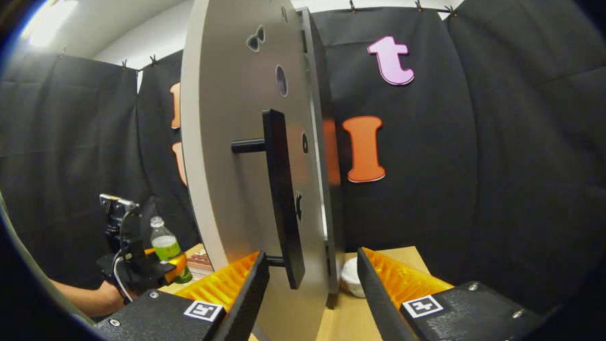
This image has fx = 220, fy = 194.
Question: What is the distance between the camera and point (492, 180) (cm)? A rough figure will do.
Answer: 72 cm or so.

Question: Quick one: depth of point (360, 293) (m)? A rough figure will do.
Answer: Depth: 0.53 m.

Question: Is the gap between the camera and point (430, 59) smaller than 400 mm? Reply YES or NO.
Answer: NO

